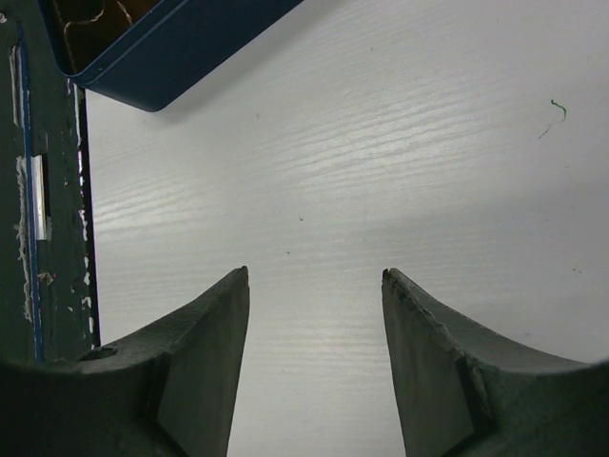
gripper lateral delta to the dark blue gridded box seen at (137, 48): left 9.6 centimeters
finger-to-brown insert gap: 22.5 centimeters
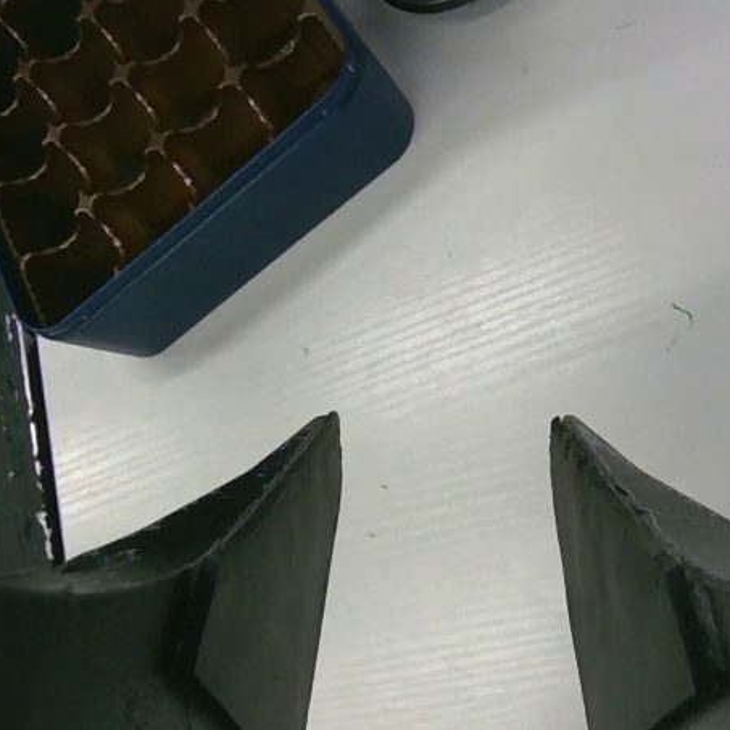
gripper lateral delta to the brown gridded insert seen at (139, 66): left 13.6 centimeters
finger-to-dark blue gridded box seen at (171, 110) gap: 23.8 centimeters
